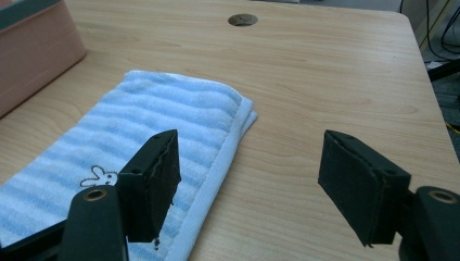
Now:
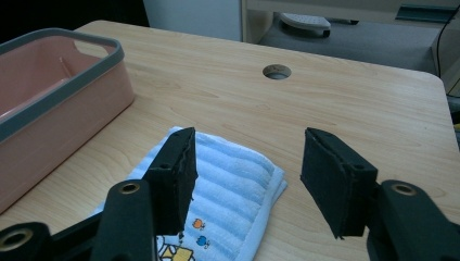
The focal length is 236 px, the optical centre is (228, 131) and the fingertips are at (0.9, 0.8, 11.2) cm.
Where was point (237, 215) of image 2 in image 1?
[201, 145]
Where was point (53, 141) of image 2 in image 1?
out of view
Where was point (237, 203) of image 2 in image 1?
[201, 133]
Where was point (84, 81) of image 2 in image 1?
[9, 18]
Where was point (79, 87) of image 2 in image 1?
[5, 25]
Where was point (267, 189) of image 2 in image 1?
[234, 118]
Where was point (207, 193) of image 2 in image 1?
[168, 127]
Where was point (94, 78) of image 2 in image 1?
[27, 17]
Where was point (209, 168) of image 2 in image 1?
[170, 104]
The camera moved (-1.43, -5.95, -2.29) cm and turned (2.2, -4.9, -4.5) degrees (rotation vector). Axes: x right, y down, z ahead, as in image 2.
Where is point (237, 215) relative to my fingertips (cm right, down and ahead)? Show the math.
In image 1: (201, 145)
Lens distortion: small
With the camera's turn undone = (201, 145) rotated by (-2.2, 4.9, 4.5) degrees = (220, 153)
Shift in y = 153 - 215 = -62 px
Pixels from centre = 153 - 131 = 22 px
Depth = (focal length × move down - pixels from centre × move ahead) / shift = (236 × (-5.95) - 22 × (-2.29)) / (-62) = (-1404.2 - (-50.38)) / (-62) = -1353.82 / (-62) = 21.8 cm
Right of the camera = (x - centre x) × depth / focal length = (237 - 228) × 21.8 / 236 = 0.8 cm
Down from the camera = (y - centre y) × depth / focal length = (215 - 131) × 21.8 / 236 = 7.8 cm
Offset = (right, down, depth) - fingertips = (0.8, 7.8, 21.8) - (0.9, 0.8, 11.2) = (-0.1, 7.0, 10.6) cm
Between the fingers? no
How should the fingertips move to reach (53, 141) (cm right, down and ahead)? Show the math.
In image 1: out of view, so can't triangulate
Depth by eye ≈ 27.0 cm
Right of the camera ≈ -20.3 cm
Down from the camera ≈ 1.2 cm
Offset = (right, down, depth) - fingertips = (-20.3, 1.2, 27.0) - (0.9, 0.8, 11.2) = (-21.2, 0.4, 15.8) cm
Between the fingers? no
